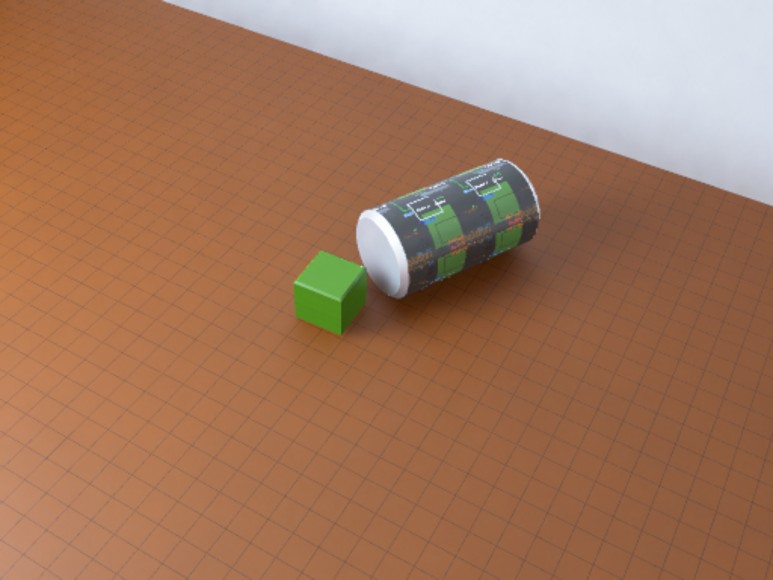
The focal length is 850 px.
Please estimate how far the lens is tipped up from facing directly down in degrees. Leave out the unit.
44
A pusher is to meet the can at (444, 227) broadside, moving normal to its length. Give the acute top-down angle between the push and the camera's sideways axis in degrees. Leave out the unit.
56
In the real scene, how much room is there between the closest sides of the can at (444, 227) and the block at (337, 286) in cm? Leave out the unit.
1.3
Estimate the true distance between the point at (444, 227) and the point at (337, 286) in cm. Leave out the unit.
8.4
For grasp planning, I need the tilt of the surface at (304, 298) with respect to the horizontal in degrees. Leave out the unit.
90
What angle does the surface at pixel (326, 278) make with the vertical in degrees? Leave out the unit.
90
